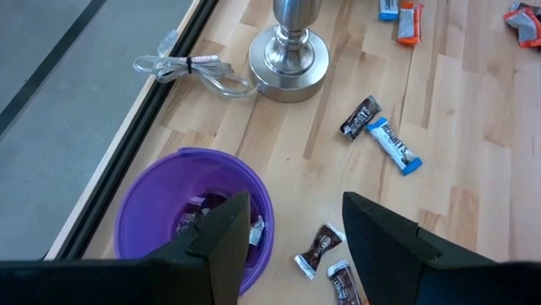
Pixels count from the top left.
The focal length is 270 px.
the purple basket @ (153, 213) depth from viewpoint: 30.4 centimetres
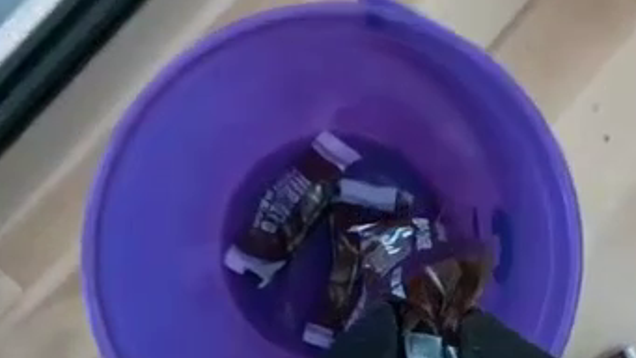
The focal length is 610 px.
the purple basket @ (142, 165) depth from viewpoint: 19.2 centimetres
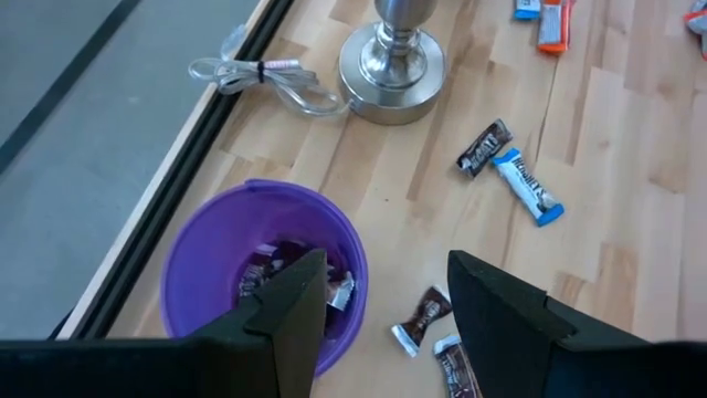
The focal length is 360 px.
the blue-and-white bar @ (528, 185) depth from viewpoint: 39.3 centimetres
